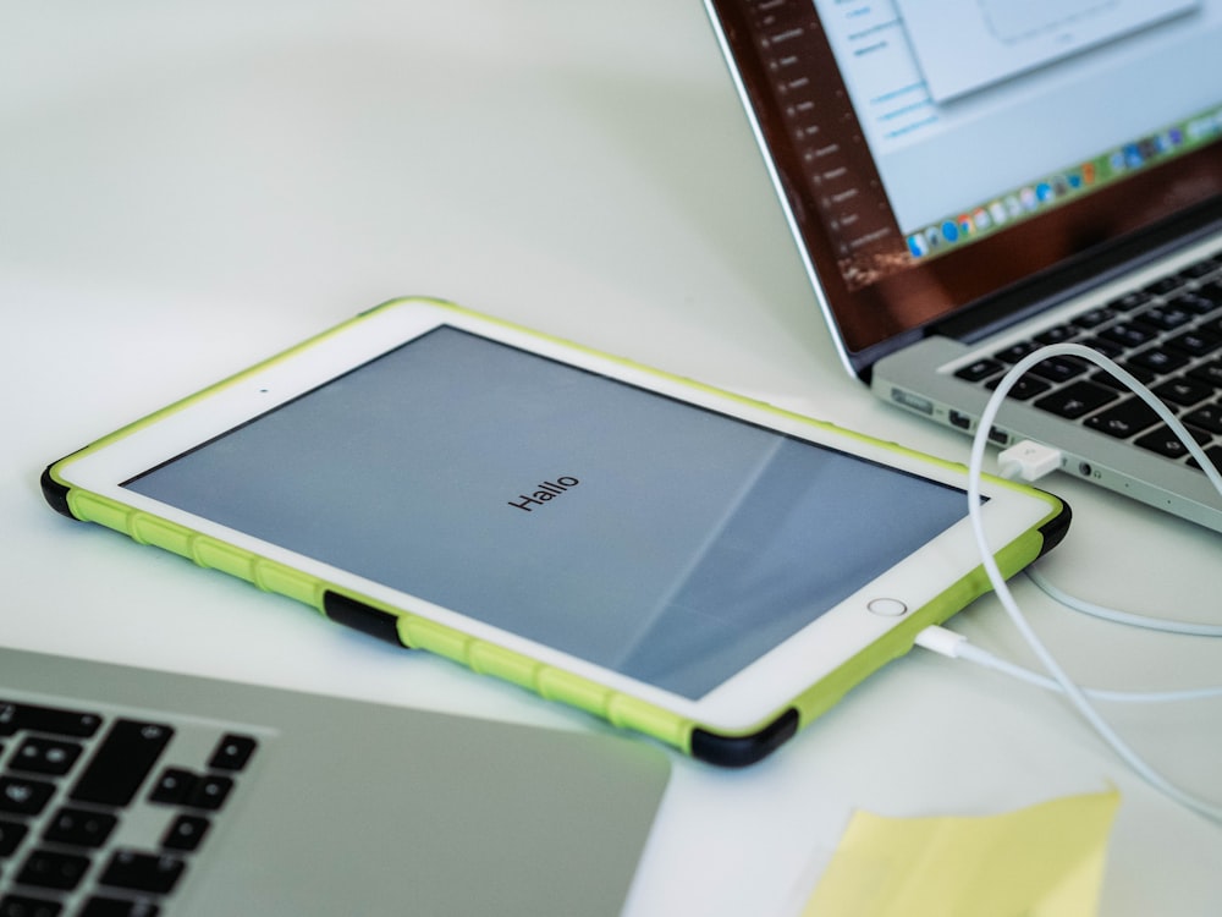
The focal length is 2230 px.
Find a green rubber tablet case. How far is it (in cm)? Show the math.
Pixel: (511, 659)
Opposite edges: (49, 498), (1017, 571)
Span in the image = sqrt((1017 - 49)**2 + (571 - 498)**2) = 971 px
Actual span ~ 27.3 cm
Distance = focal length * actual span / span in the image = 2230 * 27.3 / 971 = 62.7 cm
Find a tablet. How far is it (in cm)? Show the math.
Pixel: (563, 520)
Opposite edges: (50, 468), (1047, 549)
Span in the image = sqrt((1047 - 50)**2 + (549 - 468)**2) = 1000 px
Actual span ~ 30.2 cm
Distance = focal length * actual span / span in the image = 2230 * 30.2 / 1000 = 67.3 cm
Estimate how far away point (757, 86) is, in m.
0.743
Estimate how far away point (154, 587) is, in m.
0.670
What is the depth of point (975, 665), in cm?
64.0
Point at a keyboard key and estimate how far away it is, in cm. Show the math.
Pixel: (121, 763)
Opposite edges: (84, 801), (159, 724)
Span in the image = sqrt((159 - 84)**2 + (801 - 724)**2) = 107 px
Actual span ~ 2.8 cm
Distance = focal length * actual span / span in the image = 2230 * 2.8 / 107 = 58.4 cm
